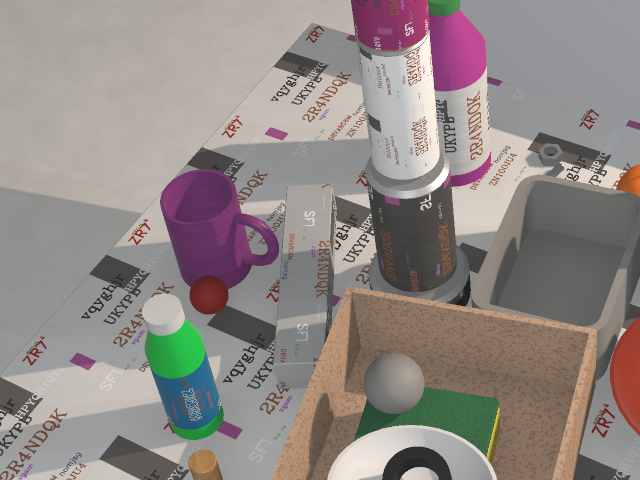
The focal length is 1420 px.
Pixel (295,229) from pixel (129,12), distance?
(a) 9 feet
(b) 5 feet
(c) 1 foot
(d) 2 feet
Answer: b
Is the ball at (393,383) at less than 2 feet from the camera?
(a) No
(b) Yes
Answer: a
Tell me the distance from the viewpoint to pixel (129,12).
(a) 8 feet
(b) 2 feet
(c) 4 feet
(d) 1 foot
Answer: a
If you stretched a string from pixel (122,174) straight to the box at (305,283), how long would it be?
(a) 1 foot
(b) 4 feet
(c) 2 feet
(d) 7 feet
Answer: b
